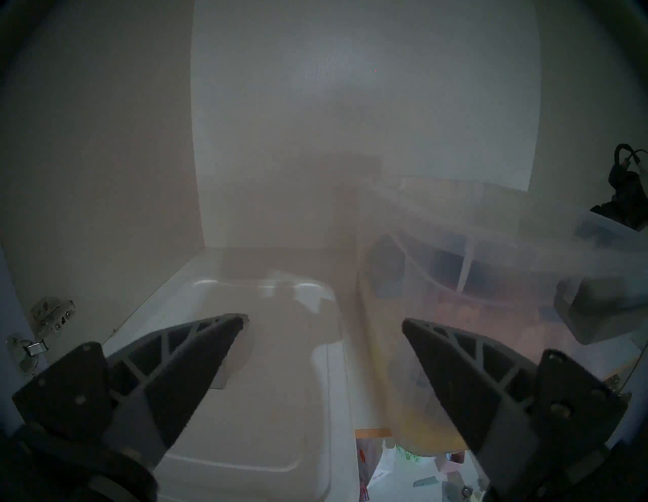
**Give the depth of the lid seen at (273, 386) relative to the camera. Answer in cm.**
Somewhere near 26.8 cm.

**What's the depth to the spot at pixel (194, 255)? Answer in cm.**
About 62.7 cm.

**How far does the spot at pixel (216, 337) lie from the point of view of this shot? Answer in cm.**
Around 8.9 cm.

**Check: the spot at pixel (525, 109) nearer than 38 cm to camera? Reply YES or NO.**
NO

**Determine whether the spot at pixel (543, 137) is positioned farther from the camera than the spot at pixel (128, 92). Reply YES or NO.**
YES

